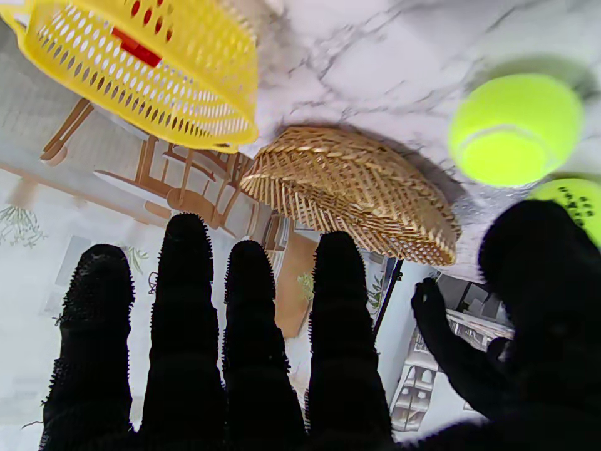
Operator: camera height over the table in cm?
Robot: 16.0 centimetres.
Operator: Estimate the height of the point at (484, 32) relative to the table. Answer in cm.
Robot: 0.0 centimetres.
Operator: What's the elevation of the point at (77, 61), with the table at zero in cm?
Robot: 5.0 centimetres.
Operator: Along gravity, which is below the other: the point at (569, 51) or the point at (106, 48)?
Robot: The point at (569, 51).
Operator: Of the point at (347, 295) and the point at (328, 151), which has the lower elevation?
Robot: The point at (328, 151).
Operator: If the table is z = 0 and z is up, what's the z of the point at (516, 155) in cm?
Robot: 5.4 centimetres.
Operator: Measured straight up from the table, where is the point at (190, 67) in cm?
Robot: 6.8 centimetres.
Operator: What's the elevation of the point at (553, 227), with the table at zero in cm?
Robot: 13.5 centimetres.
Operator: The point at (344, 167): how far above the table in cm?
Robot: 4.5 centimetres.
